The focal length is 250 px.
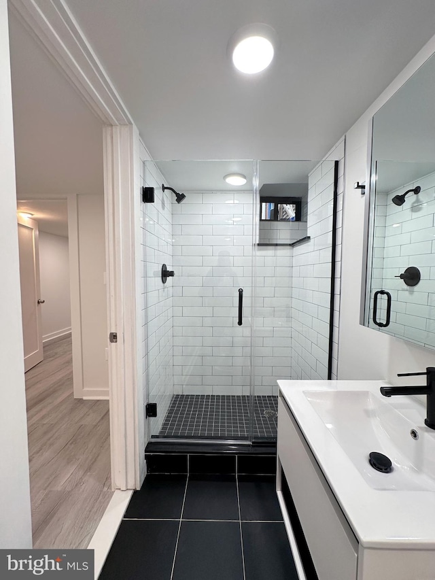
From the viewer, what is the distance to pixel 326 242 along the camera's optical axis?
1.85 m

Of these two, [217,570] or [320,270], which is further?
[320,270]

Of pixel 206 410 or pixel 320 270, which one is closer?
pixel 320 270

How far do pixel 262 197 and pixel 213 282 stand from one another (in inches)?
36.0

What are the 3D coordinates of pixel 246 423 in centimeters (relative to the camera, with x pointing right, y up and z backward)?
(24, -110, -204)

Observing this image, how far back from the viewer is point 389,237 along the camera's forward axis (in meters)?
1.19

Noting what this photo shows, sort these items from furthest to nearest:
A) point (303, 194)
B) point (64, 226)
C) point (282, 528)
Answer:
point (64, 226), point (303, 194), point (282, 528)

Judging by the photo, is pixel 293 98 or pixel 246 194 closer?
pixel 293 98

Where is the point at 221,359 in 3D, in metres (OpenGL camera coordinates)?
(0.04, -0.70, -2.52)

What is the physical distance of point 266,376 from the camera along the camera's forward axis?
2.42m

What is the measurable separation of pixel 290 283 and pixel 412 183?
1345mm

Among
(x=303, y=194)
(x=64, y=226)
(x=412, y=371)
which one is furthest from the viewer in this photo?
(x=64, y=226)

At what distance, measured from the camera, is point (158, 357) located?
212cm

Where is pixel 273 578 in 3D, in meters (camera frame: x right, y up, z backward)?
(0.26, -1.34, -1.15)

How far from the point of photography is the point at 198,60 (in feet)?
3.42

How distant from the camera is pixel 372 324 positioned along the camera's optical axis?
51.0 inches

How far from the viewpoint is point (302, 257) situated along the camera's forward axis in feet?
7.24

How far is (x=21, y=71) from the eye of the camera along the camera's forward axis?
110cm

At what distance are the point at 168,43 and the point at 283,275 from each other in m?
1.78

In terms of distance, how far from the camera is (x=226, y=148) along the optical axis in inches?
69.2

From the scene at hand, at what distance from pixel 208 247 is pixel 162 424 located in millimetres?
1599

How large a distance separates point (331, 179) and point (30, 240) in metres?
4.24

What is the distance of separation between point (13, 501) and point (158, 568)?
97 centimetres
